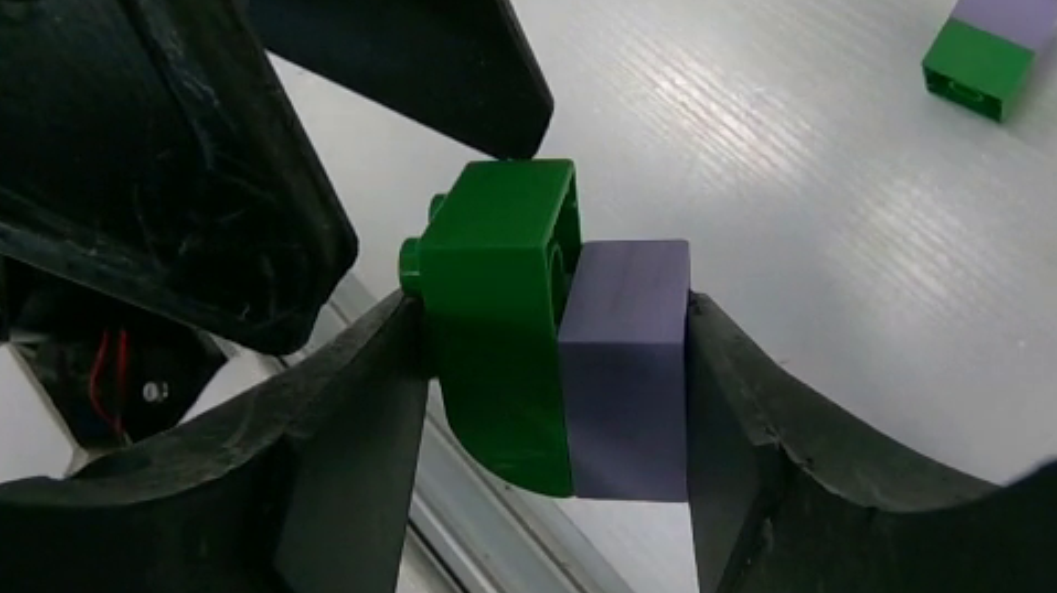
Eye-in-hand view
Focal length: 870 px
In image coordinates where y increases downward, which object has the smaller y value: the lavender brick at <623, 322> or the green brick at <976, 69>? the green brick
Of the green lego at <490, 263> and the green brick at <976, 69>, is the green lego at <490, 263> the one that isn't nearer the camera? no
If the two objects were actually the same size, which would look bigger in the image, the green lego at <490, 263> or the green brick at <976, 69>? the green lego
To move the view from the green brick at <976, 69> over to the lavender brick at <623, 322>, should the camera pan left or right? left
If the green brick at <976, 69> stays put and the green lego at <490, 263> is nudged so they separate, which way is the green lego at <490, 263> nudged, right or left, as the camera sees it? left
